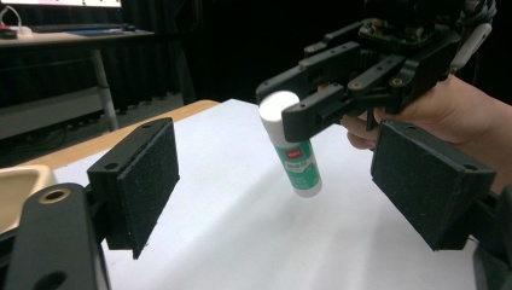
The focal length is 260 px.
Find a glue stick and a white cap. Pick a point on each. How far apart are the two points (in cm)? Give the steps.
Glue stick: at (296, 154), depth: about 17.4 cm
White cap: at (281, 99), depth: about 15.6 cm
Gap across the image: about 3.5 cm
Depth gap = 17.4 - 15.6 = 1.8 cm
Distance = sqrt(gap across the image^2 + depth gap^2) = sqrt(3.5^2 + 1.8^2) = 3.9 cm
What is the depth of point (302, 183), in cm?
20.1
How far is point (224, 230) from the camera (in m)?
0.283
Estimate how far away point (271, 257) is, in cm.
25.3
